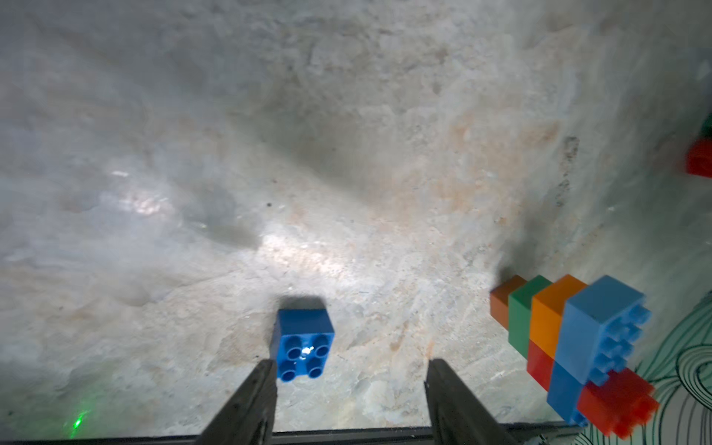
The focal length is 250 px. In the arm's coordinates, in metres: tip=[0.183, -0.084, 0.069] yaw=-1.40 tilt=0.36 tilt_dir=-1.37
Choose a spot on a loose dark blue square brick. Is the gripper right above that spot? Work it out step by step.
Loose dark blue square brick: at (302, 339)
Where the gripper would land: (314, 272)
Gap right in the picture ≈ -0.013 m
Gap up in the picture ≈ -0.026 m
Picture right, in the arm's axes = (cos(yaw), sin(yaw)) = (cos(-1.40), sin(-1.40)) = (0.170, -0.985)
Picture up, in the arm's axes = (-sin(yaw), cos(yaw)) = (0.985, 0.170)
Move = gap right × picture right + gap up × picture up = -0.013 × (0.170, -0.985) + (-0.026) × (0.985, 0.170) = (-0.028, 0.008) m
Target = tip + move = (0.183, -0.084) + (-0.028, 0.008) = (0.155, -0.076) m
Length of the move = √((-0.028)² + 0.008²) = 0.029 m
Lined up (within 0.02 m)? 0.029 ≥ 0.02, so no
